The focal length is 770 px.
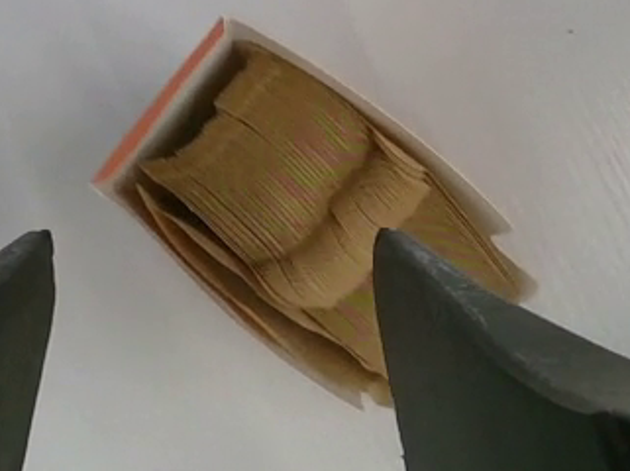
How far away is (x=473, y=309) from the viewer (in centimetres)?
10.5

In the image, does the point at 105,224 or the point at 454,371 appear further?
the point at 105,224

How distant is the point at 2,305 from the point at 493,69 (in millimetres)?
236

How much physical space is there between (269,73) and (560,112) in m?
0.147

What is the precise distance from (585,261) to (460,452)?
0.728ft

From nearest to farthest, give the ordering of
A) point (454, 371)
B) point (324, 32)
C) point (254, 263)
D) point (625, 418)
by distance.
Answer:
point (625, 418) → point (454, 371) → point (254, 263) → point (324, 32)

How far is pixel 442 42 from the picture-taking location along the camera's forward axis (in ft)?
0.987

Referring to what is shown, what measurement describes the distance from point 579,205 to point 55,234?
0.209 m

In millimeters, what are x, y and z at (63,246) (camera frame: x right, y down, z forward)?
(-105, 5, 314)

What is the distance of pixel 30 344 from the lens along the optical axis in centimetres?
12.5

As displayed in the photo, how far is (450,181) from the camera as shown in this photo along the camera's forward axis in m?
0.222

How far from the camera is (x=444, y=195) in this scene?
0.720ft

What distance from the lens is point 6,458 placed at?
0.374ft

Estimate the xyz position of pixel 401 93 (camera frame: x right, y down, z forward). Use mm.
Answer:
(33, -56, 303)

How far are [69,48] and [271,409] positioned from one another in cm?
17.0

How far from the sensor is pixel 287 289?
209 mm

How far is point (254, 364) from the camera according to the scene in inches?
12.40

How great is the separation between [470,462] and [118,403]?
24.5 centimetres

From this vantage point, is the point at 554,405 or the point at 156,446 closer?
the point at 554,405

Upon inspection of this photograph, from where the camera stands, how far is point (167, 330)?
31.5cm

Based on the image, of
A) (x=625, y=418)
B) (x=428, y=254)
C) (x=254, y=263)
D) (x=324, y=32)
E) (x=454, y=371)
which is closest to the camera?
(x=625, y=418)

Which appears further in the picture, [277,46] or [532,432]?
[277,46]

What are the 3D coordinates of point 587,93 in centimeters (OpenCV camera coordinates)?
(10.3, -5.5, 30.1)
